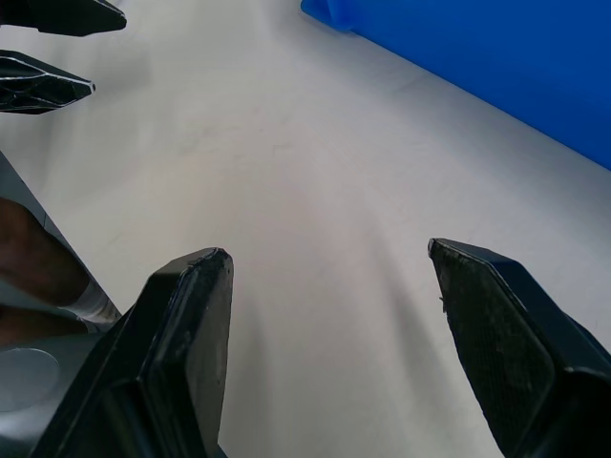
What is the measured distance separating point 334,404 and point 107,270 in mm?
139

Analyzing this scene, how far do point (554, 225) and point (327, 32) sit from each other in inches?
7.14

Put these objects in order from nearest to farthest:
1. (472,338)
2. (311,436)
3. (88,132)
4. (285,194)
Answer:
(472,338) < (311,436) < (285,194) < (88,132)

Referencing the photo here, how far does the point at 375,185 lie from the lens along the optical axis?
0.611ft

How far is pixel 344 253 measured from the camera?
175 millimetres

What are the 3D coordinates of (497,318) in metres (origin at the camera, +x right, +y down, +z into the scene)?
(0.035, 0.017, 0.068)

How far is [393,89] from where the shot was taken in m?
0.21

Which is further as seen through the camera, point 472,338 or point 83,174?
point 83,174

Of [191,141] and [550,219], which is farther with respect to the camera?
[191,141]

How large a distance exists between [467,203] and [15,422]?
33.6 centimetres

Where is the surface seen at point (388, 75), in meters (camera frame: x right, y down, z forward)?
(0.048, -0.087, 0.216)

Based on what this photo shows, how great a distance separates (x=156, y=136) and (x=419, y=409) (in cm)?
21.4

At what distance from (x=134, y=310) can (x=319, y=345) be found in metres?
0.11

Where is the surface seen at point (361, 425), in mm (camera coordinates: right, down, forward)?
(21, 74, 138)

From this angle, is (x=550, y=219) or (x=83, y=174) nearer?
(x=550, y=219)

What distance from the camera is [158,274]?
72mm

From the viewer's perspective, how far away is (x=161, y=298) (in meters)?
0.07

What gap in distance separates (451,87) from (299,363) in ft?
0.52

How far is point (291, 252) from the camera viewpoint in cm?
18.0

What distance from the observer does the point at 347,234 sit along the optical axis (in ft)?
0.59

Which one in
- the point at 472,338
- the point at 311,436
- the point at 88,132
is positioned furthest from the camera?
the point at 88,132

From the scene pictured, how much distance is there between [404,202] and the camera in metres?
0.18

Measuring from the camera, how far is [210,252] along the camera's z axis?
87 mm
